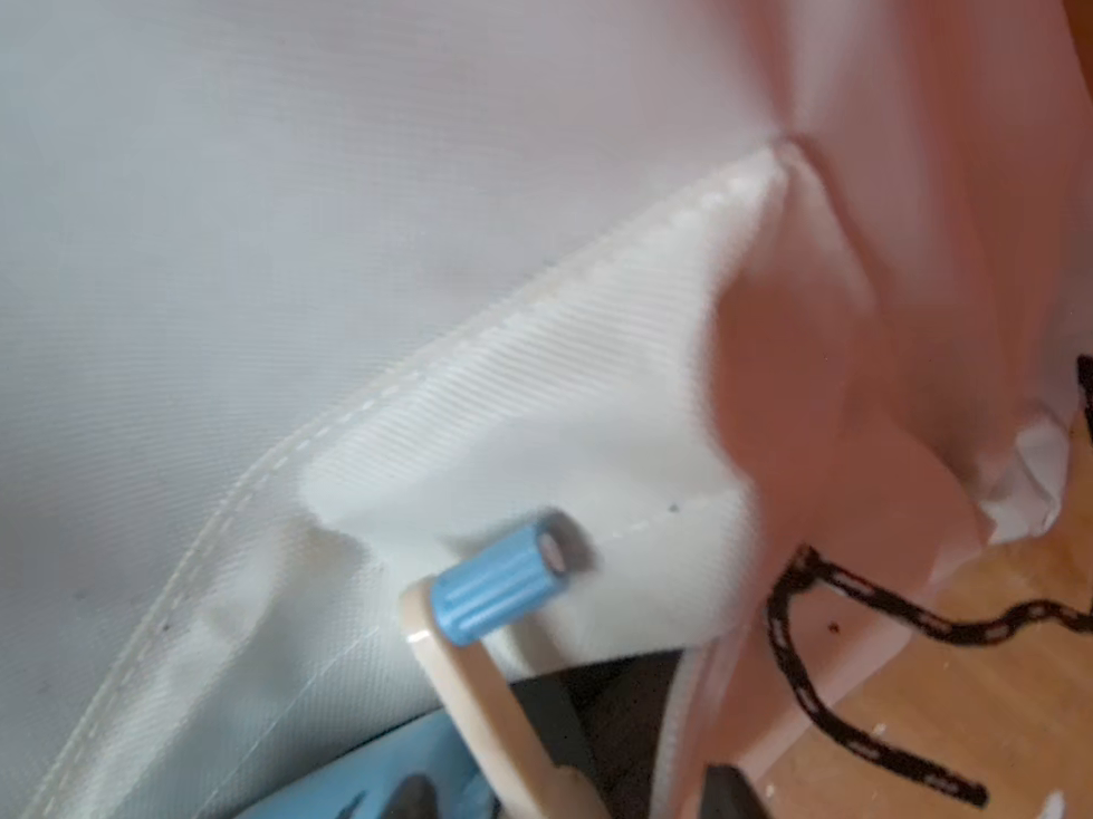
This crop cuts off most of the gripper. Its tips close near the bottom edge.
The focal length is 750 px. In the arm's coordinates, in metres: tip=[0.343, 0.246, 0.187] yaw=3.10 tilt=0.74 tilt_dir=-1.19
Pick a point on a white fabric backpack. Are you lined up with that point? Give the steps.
White fabric backpack: at (105, 79)
Spot straight below the gripper: (754, 652)
Gap right in the picture ~ -0.026 m
Gap up in the picture ~ 0.069 m
Picture right, in the arm's axes = (cos(yaw), sin(yaw)) = (cos(3.10), sin(3.10)) = (-0.999, 0.042)
Picture up, in the arm's axes = (-sin(yaw), cos(yaw)) = (-0.042, -0.999)
Move = gap right * picture right + gap up * picture up = -0.026 * (-0.999, 0.042) + 0.069 * (-0.042, -0.999) = (0.023, -0.070) m
New position = tip + move = (0.343, 0.246) + (0.023, -0.070) = (0.366, 0.176) m
Distance to move = sqrt(0.023**2 + (-0.070)**2) = 0.074 m
Lined up (within 0.02 m)? 0.074 >= 0.02, so no
